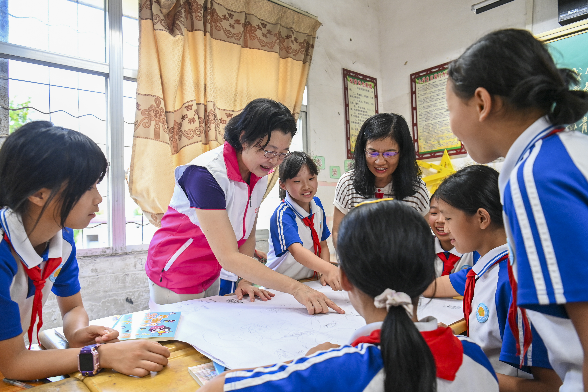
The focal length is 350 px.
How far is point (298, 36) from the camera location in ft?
10.3

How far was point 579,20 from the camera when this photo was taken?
264 cm

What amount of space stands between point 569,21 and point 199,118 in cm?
285

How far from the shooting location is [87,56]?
2268 millimetres

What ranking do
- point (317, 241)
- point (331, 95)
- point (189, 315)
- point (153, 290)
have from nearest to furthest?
point (189, 315) < point (153, 290) < point (317, 241) < point (331, 95)

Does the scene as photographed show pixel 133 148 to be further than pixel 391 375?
Yes

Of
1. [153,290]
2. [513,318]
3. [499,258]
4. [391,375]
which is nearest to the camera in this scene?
[391,375]

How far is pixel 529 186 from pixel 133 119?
2489 mm

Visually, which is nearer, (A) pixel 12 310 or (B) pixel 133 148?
(A) pixel 12 310

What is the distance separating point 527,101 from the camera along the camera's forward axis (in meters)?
0.57

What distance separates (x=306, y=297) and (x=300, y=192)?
0.86 m

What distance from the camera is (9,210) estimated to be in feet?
2.82

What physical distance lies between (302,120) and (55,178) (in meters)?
2.65

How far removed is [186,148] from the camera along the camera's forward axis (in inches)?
96.7

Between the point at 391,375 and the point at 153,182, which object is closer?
the point at 391,375

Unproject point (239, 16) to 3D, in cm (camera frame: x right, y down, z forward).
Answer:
(-42, -140, 275)

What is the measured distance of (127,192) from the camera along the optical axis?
244 centimetres

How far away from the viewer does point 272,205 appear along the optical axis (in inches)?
128

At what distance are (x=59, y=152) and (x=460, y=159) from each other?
3.27 metres

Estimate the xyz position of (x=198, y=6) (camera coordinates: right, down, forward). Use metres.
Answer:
(-0.67, -1.34, 2.51)

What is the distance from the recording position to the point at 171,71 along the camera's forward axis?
2.40 meters

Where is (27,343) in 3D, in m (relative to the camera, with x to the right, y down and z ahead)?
(-1.36, 0.75, 1.80)

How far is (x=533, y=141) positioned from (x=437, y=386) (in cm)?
42
